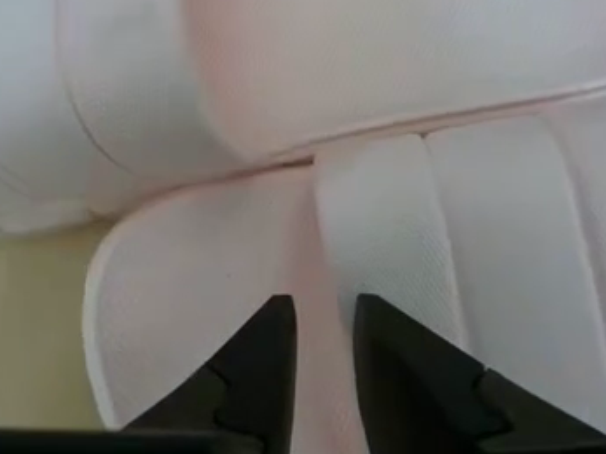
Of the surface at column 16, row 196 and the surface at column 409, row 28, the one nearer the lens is the surface at column 16, row 196.
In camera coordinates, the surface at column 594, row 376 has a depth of 112 mm.
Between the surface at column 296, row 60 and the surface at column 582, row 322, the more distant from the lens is the surface at column 296, row 60.
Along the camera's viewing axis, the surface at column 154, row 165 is 113 mm out.
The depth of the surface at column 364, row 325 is 92 mm.
